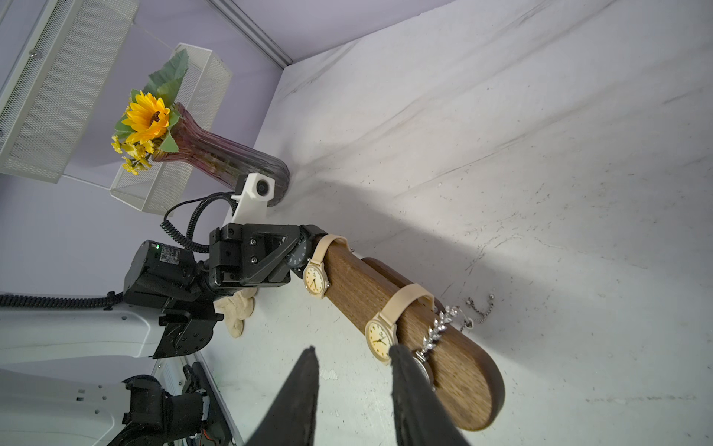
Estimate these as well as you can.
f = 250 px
**Question:** How much distance separates the camera from the surface at (456,98)? Use mm. Answer in JSON.
**Answer:** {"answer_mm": 328}

**Question:** How far back from the lens is the surface at (474,288)? Use mm. Answer in JSON.
**Answer:** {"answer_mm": 251}

**Question:** Pick the farther one: the surface at (160,126) or the surface at (554,294). Answer in JSON.
**Answer:** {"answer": "surface at (160,126)"}

**Question:** Less than 600mm from the camera: is that where the surface at (479,62) is? Answer in JSON.
**Answer:** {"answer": true}

**Question:** From the camera, how far is the surface at (128,183)? Use mm. Answer in JSON.
**Answer:** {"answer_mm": 529}

**Question:** How far is the surface at (57,207) from where the picture was taken? Use mm. Answer in JSON.
**Answer:** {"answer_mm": 494}

**Question:** How far apart, point to point, are the surface at (128,183) and the surface at (160,126)? Use mm. Answer in JSON.
**Answer:** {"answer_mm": 287}

